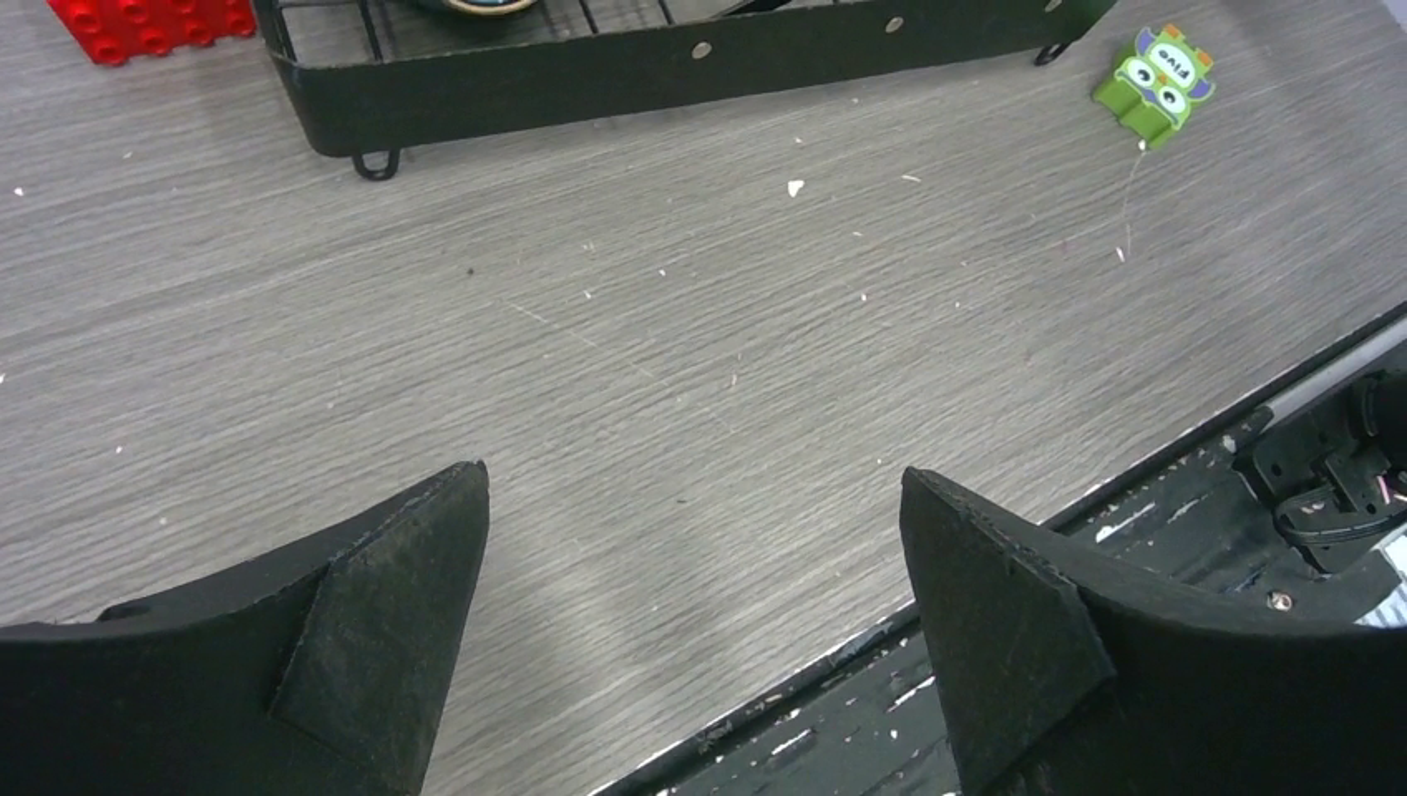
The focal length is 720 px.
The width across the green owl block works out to two inches.
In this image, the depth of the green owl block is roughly sixteen inches.
